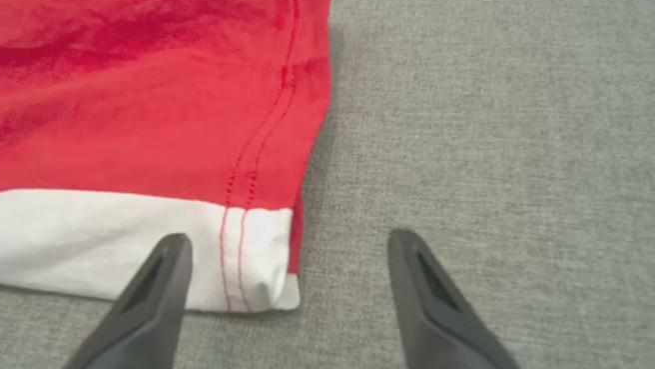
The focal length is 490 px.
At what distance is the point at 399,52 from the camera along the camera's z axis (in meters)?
0.183

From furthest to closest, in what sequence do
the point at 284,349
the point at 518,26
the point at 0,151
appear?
the point at 518,26
the point at 0,151
the point at 284,349

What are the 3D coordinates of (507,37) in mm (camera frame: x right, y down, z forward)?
(63, -52, 185)

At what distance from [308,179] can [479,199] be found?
48 mm

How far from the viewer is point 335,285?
12.5cm

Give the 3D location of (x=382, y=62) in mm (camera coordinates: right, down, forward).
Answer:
(19, -43, 180)

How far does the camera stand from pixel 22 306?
128 millimetres

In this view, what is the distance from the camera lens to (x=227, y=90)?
0.522 feet

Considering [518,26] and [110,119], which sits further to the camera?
[518,26]

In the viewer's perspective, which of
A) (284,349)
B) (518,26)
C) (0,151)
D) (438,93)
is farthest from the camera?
(518,26)

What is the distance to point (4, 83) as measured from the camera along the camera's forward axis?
0.554 ft

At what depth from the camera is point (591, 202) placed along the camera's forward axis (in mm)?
136

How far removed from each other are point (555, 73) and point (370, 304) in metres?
0.102

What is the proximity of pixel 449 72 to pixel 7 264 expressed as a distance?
0.150 meters

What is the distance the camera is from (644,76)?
0.166m

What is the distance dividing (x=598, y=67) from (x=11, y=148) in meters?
0.188

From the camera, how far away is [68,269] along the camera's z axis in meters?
0.124

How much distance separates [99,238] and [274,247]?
49 mm

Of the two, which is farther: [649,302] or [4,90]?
[4,90]

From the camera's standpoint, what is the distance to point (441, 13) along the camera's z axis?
0.198 metres

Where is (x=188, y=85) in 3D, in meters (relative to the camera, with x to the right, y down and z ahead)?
(-0.045, -0.032, 0.159)

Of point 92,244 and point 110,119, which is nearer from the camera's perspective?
point 92,244

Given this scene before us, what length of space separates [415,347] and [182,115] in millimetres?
101
